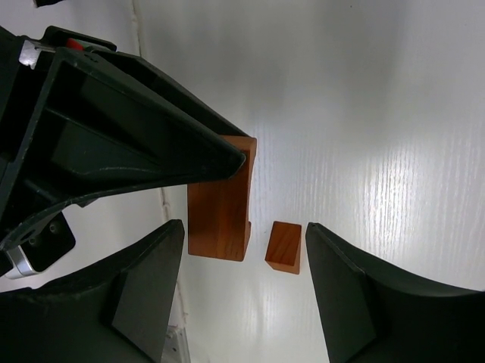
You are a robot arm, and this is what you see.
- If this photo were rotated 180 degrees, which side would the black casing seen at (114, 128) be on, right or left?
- Right.
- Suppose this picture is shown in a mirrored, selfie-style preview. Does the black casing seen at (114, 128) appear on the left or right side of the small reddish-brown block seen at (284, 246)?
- Right.
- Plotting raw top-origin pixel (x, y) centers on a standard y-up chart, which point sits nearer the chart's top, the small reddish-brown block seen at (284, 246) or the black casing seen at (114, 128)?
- The small reddish-brown block.
